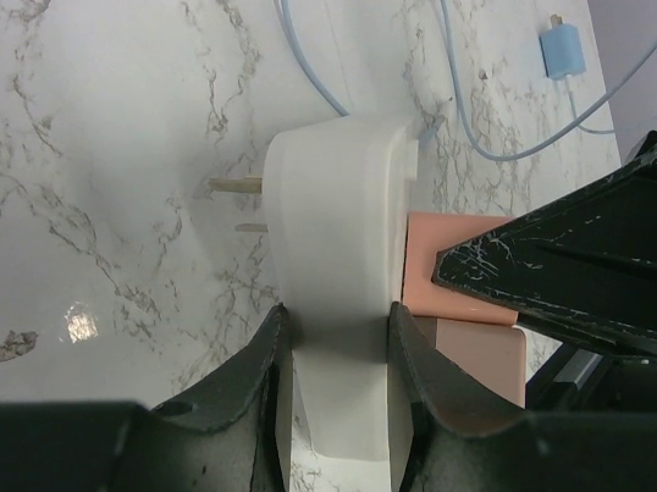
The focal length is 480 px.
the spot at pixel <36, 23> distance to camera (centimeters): 15
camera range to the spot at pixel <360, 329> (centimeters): 13
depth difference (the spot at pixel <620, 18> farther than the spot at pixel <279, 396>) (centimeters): 54
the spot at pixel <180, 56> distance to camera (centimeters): 18
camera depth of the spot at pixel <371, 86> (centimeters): 26
